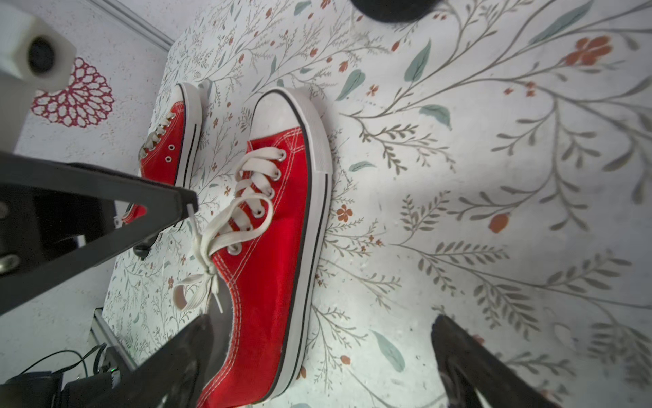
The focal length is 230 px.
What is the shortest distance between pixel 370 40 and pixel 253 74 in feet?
0.63

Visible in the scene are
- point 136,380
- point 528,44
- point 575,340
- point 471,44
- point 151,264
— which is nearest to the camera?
point 136,380

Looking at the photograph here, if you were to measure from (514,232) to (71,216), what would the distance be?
227 mm

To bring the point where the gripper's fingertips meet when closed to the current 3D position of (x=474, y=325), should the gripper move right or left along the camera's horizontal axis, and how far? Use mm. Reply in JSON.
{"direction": "right", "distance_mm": 83}

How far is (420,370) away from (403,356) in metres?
0.01

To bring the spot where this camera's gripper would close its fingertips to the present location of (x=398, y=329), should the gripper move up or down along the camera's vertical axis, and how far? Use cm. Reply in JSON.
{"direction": "down", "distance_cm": 2.8}

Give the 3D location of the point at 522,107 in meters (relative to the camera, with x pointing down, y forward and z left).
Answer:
(-0.050, 0.132, -0.116)

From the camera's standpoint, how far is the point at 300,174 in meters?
0.19

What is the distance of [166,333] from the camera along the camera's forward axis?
33.5cm

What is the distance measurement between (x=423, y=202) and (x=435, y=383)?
0.326ft

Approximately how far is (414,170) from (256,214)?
0.12 m

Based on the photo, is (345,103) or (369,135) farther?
(345,103)

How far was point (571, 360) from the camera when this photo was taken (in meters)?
0.10

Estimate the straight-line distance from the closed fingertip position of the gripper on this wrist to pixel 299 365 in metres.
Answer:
0.11

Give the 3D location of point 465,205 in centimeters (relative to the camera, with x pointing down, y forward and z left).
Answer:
(0.3, 14.0, -8.7)

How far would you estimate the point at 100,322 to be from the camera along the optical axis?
54.2 centimetres

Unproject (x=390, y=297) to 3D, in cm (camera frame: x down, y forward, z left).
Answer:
(6.2, 15.5, -4.6)

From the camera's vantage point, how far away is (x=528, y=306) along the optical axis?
4.49 inches

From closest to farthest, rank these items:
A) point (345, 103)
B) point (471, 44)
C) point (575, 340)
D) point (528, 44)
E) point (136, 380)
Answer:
point (136, 380) → point (575, 340) → point (528, 44) → point (471, 44) → point (345, 103)

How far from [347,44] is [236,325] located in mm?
249

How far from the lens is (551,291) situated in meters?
0.11

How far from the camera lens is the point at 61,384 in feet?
1.18

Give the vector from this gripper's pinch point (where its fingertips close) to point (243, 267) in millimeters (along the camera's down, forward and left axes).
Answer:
(-7, 63, 56)

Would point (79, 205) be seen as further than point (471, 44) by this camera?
No

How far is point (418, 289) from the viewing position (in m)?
0.15

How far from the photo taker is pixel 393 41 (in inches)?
7.74
